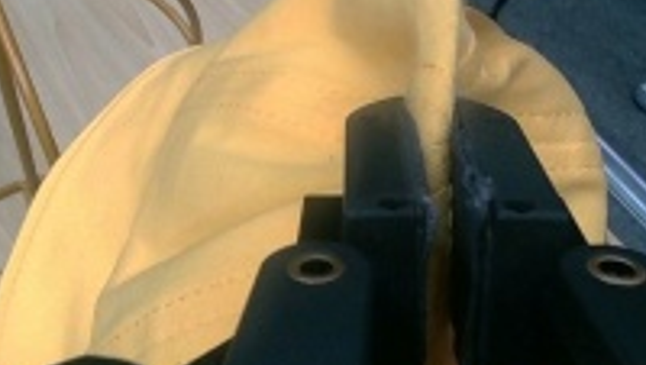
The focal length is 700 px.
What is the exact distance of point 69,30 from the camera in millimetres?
540

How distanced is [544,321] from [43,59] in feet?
1.683

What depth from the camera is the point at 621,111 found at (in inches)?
56.24

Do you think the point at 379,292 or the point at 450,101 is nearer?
the point at 379,292

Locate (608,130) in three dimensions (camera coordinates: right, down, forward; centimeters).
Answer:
(58.0, -10.5, 139.3)

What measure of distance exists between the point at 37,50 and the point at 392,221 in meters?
0.510

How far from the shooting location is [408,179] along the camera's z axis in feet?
0.277

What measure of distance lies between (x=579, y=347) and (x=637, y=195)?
4.433ft

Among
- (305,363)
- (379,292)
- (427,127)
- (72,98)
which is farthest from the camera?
(72,98)

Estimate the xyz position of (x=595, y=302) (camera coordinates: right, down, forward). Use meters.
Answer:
(0.026, 0.011, 0.066)

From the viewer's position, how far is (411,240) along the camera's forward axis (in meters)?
0.078

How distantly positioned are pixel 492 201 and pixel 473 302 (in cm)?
1.2

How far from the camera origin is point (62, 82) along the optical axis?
515 mm

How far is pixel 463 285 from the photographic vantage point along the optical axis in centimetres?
8.4

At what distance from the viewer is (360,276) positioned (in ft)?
0.234

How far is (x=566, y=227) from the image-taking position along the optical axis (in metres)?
0.076

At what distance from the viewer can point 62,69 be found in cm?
52.2

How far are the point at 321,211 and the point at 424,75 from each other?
0.111 feet

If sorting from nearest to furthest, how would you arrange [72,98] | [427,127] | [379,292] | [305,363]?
1. [305,363]
2. [379,292]
3. [427,127]
4. [72,98]

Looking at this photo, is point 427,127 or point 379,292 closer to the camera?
point 379,292

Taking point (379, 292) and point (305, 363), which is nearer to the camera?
point (305, 363)

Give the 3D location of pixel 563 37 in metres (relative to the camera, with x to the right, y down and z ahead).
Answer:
(0.540, -0.326, 1.529)
